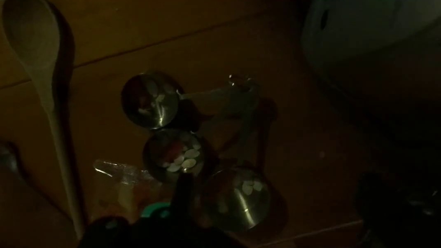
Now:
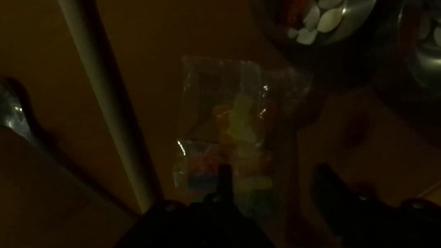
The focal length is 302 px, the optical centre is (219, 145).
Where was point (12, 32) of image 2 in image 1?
[22, 123]
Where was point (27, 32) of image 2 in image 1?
[29, 125]
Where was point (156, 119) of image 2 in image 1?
[86, 180]
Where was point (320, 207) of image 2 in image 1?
on the gripper
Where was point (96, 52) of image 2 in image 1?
[63, 143]
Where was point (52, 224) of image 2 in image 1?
[18, 212]
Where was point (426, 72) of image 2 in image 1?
[234, 201]
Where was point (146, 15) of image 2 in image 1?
[94, 133]
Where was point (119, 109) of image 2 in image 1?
[68, 171]
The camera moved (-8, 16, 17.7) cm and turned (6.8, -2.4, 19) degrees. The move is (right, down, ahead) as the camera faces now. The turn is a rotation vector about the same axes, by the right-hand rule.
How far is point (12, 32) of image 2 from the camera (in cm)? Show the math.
In image 1: (22, 123)
Lens distortion: small
With the camera's turn undone = (22, 123) rotated by (-6.8, 2.4, -19) degrees = (47, 221)
Disparity in y = 221 - 32 = 189 px
Pixels from centre = 221 - 145 = 76 px
Depth = (focal length * move down - pixels from centre * move ahead) / disparity = (302 * 16 - 76 * 17.7) / 189 = (4832 - 1345.2) / 189 = 3486.8 / 189 = 18.4 cm
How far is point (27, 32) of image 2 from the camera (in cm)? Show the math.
In image 1: (29, 125)
Lens distortion: small
With the camera's turn undone = (29, 125) rotated by (-6.8, 2.4, -19) degrees = (54, 220)
Disparity in y = 220 - 32 = 188 px
Pixels from centre = 220 - 145 = 75 px
Depth = (focal length * move down - pixels from centre * move ahead) / disparity = (302 * 16 - 75 * 17.7) / 188 = (4832 - 1327.5) / 188 = 3504.5 / 188 = 18.6 cm
